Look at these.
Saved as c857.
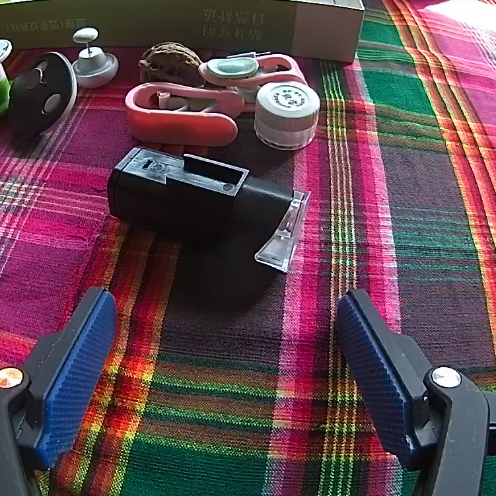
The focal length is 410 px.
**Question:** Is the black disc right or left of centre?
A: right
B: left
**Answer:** B

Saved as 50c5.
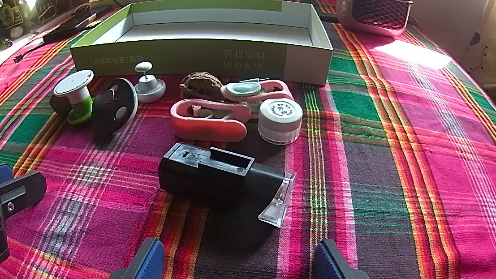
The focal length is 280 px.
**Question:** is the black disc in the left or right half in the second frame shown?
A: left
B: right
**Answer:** A

